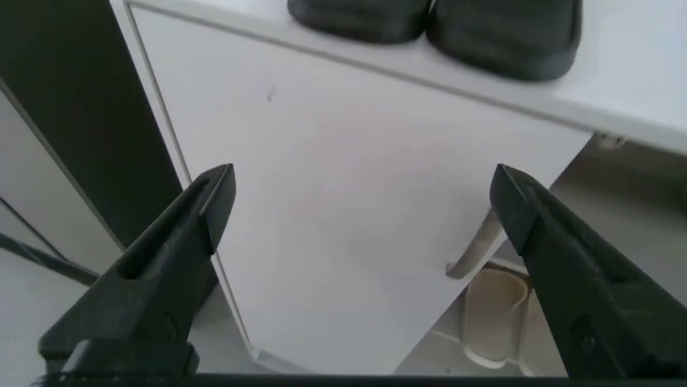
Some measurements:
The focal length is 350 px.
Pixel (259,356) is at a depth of 0.87m.
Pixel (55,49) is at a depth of 0.41m.
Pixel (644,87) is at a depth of 0.19m.
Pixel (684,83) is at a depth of 0.20m.
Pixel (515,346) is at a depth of 0.53m.
